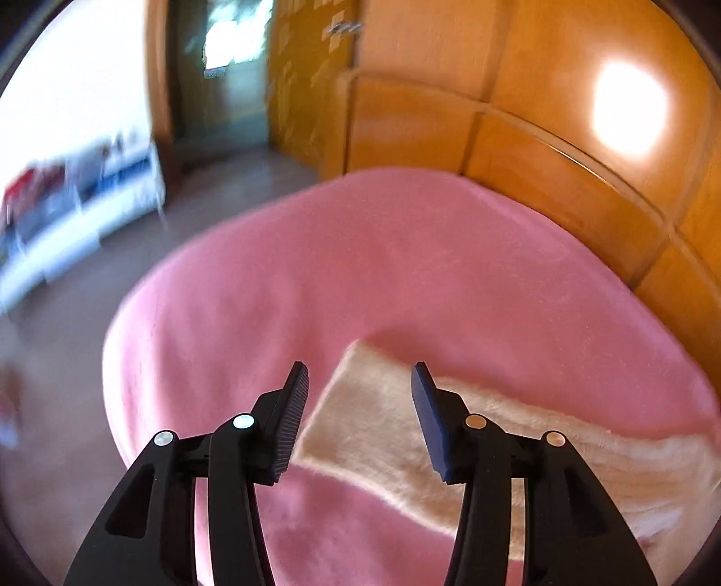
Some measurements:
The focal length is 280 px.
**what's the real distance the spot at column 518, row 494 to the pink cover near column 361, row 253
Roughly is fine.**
around 249 mm

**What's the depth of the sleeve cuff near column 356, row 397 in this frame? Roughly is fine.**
around 176 mm

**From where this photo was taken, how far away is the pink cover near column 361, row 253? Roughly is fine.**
around 269 mm

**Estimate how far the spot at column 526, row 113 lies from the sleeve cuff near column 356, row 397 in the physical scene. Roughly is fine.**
around 500 mm

